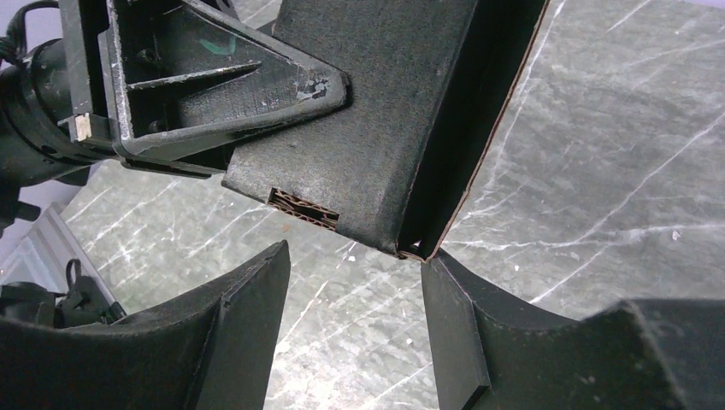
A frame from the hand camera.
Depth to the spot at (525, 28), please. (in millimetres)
128

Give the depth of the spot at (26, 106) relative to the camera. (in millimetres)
166

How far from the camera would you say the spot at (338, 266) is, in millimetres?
435

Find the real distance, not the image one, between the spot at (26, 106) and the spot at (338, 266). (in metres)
0.317

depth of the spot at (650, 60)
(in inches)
15.7

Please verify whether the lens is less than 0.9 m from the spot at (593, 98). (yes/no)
Yes

